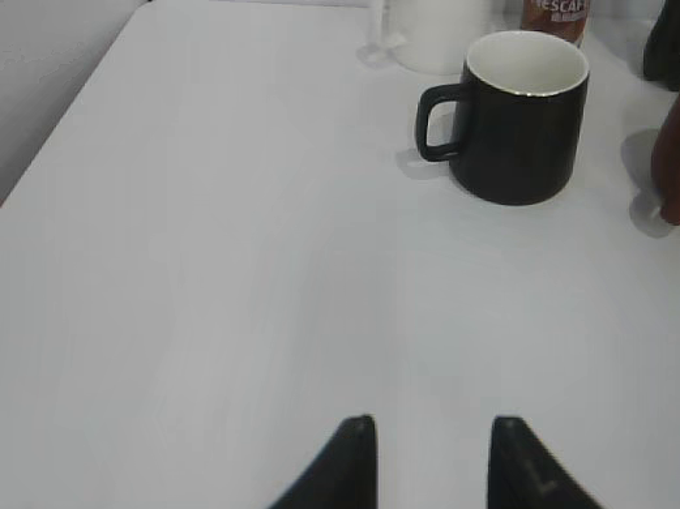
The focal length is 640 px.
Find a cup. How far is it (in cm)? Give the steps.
Position in the image: (520, 155)
Endpoints: (483, 197), (516, 32)
Apparent size = √((516 - 483)² + (197 - 32)²) = 168 px
True size ≈ 11.2 cm
Distance = focal length · true size / apparent size = 640 · 11.2 / 168 = 42.7 cm
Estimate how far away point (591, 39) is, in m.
0.618
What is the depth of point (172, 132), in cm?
48.9
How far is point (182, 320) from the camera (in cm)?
36.7
